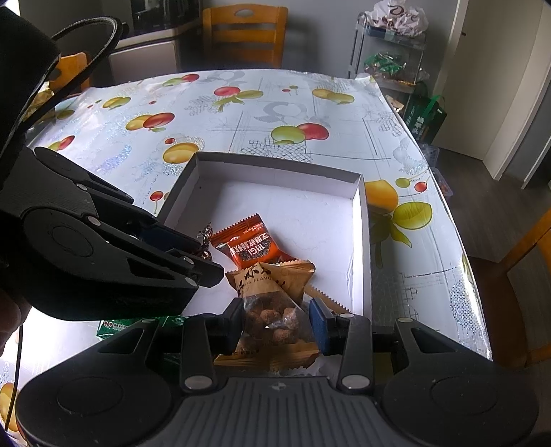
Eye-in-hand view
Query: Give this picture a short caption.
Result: A black gripper reaches into a white box of packets on a fruit-patterned tablecloth.
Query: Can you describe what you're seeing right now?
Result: My black gripper is over a shallow white box holding snack-like packets, on a table with a fruit-patterned tablecloth, with wooden chairs and a small rack in the background.
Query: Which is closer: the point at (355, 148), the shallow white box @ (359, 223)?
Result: the shallow white box @ (359, 223)
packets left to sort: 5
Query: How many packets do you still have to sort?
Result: 5 packets
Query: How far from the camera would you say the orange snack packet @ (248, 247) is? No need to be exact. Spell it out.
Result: twenty-four centimetres
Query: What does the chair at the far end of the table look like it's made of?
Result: Wood
